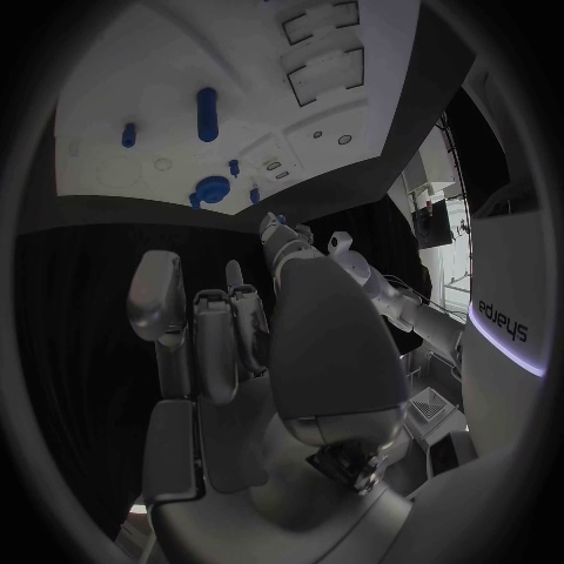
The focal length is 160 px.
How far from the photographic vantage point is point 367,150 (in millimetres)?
228

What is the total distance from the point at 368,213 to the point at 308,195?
3.567ft

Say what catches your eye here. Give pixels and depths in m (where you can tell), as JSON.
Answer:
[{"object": "upright blue cylinder", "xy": [207, 114], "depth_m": 0.086}, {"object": "board", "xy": [178, 95]}]

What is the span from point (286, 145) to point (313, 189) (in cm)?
21.4

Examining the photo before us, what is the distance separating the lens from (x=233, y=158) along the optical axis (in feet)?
0.655

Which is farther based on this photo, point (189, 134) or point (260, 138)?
point (260, 138)

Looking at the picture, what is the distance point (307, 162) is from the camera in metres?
0.247

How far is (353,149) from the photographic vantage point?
0.220 meters

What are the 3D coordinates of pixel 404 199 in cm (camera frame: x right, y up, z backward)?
(123.5, 64.2, -116.0)

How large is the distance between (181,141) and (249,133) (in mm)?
83

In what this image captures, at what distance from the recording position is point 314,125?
159 mm

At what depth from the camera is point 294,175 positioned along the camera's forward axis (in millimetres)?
284

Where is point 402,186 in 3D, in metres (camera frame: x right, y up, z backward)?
(1.232, 0.755, -1.162)

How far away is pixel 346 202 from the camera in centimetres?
54.5

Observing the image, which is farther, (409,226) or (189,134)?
(409,226)

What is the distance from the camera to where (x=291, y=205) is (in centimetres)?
46.9

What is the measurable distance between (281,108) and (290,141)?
0.162 feet
